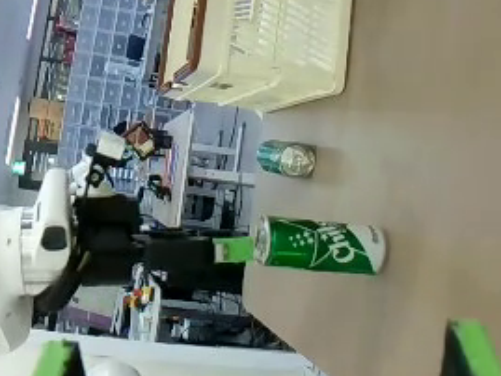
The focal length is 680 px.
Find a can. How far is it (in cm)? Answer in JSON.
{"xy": [289, 242], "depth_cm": 66.0}
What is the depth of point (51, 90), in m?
6.022
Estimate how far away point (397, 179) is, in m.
0.691
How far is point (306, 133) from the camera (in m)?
1.037
